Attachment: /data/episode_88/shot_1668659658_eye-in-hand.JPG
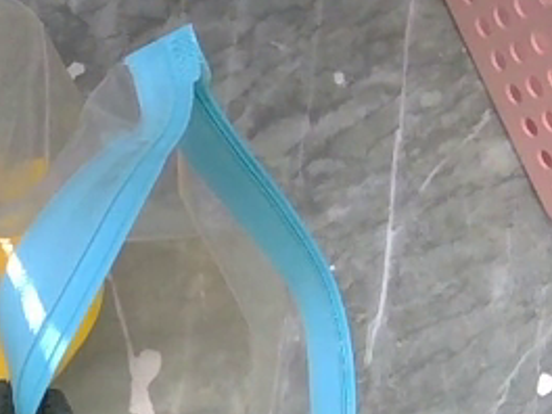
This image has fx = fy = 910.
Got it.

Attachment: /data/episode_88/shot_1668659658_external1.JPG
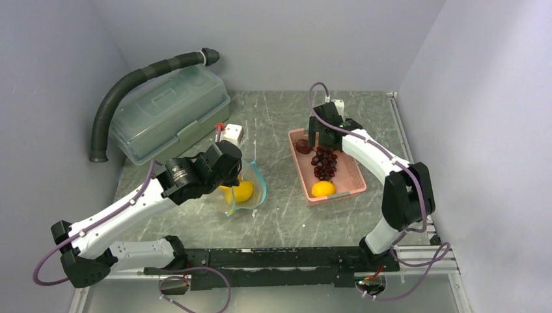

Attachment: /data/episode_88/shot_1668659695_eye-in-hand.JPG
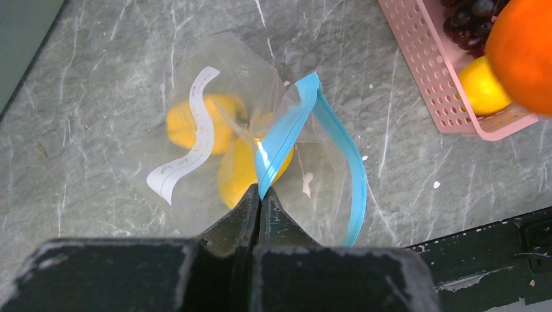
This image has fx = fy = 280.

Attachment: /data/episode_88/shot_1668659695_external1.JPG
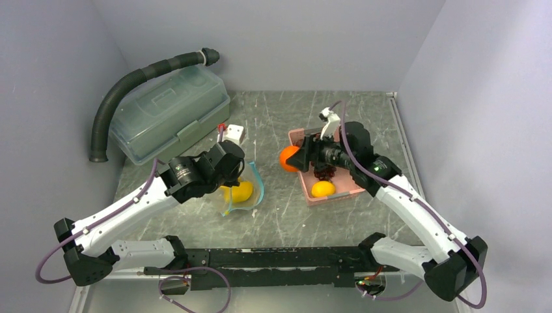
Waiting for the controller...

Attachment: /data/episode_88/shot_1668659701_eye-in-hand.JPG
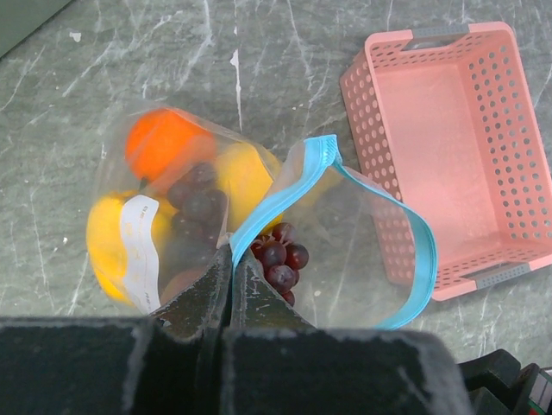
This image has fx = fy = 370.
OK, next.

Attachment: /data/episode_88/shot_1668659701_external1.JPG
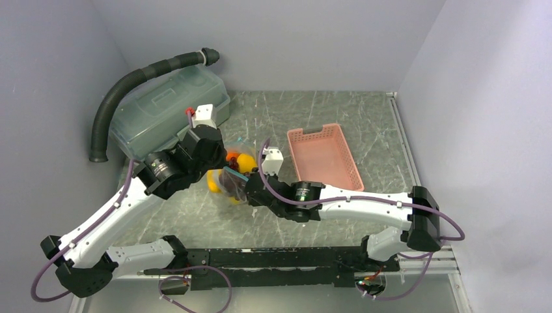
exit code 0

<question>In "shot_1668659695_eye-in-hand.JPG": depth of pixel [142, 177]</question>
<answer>~0.364 m</answer>
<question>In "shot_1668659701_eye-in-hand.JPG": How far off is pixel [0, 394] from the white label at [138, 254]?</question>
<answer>~0.230 m</answer>
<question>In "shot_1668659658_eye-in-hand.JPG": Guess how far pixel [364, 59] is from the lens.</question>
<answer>~0.407 m</answer>
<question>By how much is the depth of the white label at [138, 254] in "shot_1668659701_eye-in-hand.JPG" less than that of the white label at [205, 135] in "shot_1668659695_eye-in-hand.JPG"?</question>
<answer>0.065 m</answer>
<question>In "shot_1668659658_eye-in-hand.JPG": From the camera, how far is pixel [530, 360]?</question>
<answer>~0.421 m</answer>
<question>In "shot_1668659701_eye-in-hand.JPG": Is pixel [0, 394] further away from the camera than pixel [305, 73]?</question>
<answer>no</answer>
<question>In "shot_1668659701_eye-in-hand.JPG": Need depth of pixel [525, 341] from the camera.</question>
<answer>~0.539 m</answer>
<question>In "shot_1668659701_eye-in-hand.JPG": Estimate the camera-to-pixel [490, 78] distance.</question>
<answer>~0.505 m</answer>
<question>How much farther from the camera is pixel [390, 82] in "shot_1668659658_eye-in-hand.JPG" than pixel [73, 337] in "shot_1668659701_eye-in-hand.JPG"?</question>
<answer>0.378 m</answer>
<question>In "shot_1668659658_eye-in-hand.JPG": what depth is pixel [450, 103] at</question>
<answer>~0.417 m</answer>
